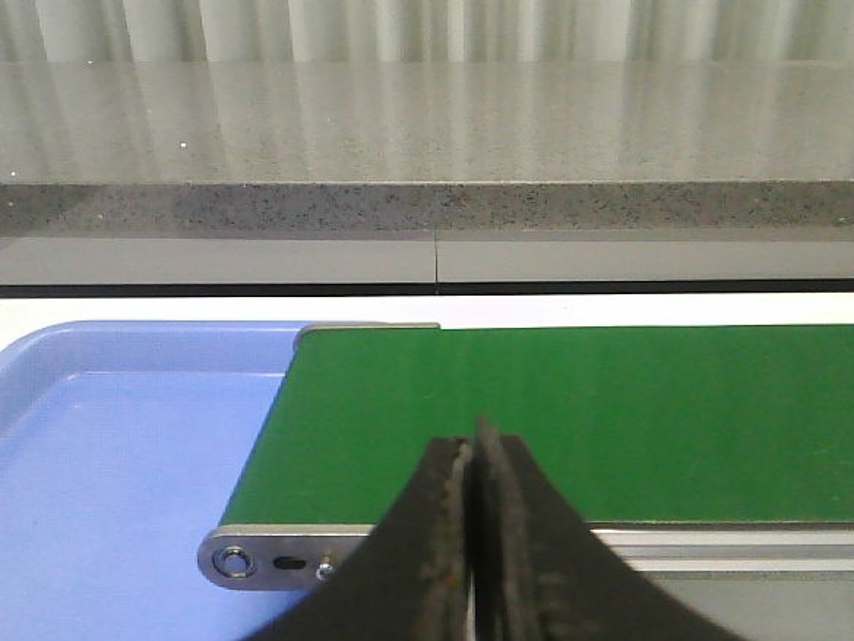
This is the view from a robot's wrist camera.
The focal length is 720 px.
> Work out how far left or right the blue tray near (101, 483) is from the claw. Measure in inches.
left by 7.4
> Work out how far left or right the green belt near (616, 425) is from the claw. Measure in inches.
right by 2.6
> How much approach distance remains between the fingertips and the green belt near (616, 425)? Measure in inches.
6.9
